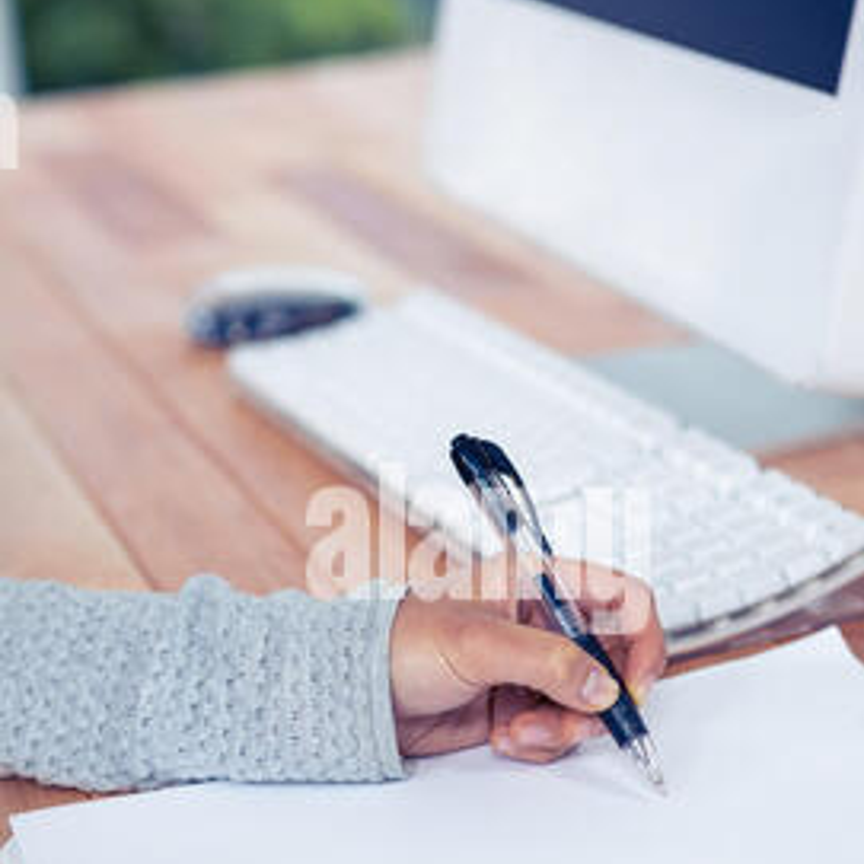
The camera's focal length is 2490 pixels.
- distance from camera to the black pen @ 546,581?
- ~976 millimetres.
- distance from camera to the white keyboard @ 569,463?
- ~1134 millimetres.
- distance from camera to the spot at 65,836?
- ~924 millimetres.
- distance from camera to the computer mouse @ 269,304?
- ~1378 millimetres.
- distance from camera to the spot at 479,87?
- ~1352 millimetres.
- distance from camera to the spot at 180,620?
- ~993 millimetres.
